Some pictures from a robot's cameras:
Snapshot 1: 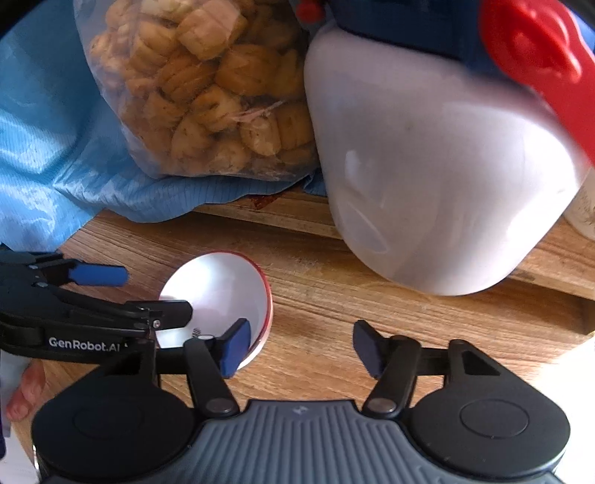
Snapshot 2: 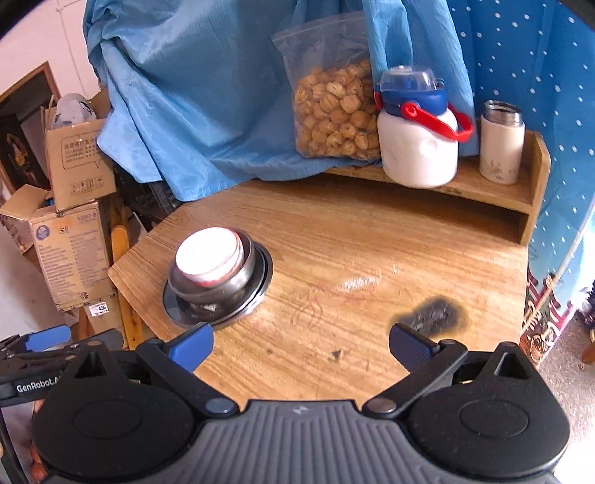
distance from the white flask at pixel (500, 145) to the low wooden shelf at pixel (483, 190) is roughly 6.9 cm
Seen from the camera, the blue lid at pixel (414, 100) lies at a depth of 26.6 cm.
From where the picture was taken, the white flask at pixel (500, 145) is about 27.4 cm away.
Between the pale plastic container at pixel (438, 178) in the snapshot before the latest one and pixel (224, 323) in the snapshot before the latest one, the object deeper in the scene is pixel (224, 323) in the snapshot before the latest one.
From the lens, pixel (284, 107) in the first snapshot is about 12.4 cm away.
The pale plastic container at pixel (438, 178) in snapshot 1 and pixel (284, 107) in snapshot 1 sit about 9.6 cm from each other.
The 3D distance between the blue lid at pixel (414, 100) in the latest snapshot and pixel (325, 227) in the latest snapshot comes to 23.7 cm.
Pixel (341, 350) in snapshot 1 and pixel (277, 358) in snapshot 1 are 4.4 cm apart.
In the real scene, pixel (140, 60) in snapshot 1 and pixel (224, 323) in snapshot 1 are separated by 17.5 cm, point to point.
